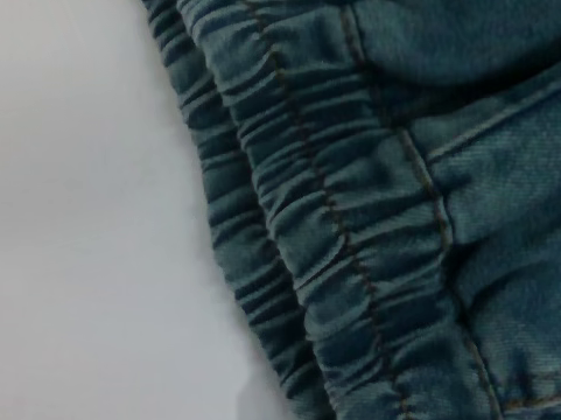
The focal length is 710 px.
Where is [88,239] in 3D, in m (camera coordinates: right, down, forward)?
(-0.048, 0.007, 0.176)

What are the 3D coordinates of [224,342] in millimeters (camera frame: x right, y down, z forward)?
(-13, 32, 170)

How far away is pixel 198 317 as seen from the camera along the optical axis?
170 mm

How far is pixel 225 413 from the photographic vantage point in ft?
0.554

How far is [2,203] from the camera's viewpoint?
17.8 cm

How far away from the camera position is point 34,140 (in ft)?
0.584

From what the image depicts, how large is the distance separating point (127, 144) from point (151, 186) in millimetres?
12

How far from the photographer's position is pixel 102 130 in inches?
6.96

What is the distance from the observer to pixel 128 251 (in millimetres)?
174

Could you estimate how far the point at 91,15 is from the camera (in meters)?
0.178

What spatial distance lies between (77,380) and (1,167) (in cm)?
5.7

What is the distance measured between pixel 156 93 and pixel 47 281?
0.054 metres

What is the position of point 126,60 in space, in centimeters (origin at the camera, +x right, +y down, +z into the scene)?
(-3.8, -3.7, 17.6)

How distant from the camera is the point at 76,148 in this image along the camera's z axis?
0.177 m

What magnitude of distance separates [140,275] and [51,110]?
48 mm

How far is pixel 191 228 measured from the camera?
0.564 ft

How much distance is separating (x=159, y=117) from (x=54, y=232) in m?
0.039
